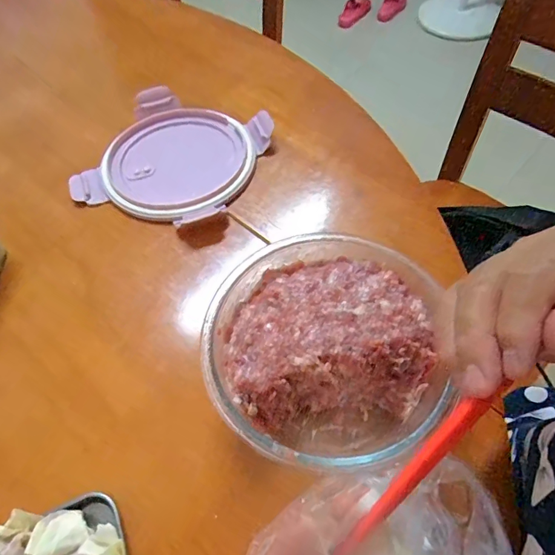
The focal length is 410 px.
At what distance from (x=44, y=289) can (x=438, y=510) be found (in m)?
0.36

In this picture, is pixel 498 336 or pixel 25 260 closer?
pixel 498 336

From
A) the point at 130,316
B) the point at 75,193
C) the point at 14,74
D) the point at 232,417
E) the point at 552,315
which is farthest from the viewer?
the point at 14,74

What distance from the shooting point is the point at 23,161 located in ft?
1.52

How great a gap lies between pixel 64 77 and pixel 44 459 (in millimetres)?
498

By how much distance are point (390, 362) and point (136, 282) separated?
221 mm

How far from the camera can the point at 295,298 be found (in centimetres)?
29.3

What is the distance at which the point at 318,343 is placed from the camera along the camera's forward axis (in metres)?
0.27

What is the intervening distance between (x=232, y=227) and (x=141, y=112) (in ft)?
0.69

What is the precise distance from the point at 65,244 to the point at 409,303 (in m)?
0.32

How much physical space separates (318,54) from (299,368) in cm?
103.1

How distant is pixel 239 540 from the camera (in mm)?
262

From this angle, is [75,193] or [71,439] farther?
[75,193]

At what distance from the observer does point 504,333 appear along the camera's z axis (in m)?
0.17

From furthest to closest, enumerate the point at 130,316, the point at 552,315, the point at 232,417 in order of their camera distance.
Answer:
the point at 130,316, the point at 232,417, the point at 552,315

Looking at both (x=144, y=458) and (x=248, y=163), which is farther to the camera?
(x=248, y=163)

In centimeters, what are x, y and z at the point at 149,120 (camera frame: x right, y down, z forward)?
(-14.8, -18.2, 48.7)

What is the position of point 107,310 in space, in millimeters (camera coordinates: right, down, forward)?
(-144, 29, 349)

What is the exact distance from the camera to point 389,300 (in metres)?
0.29

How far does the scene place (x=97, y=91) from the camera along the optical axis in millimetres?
524

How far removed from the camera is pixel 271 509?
0.879ft

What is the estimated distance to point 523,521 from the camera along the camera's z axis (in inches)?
9.30

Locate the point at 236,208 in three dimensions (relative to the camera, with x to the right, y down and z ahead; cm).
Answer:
(-4.1, -6.9, 41.9)
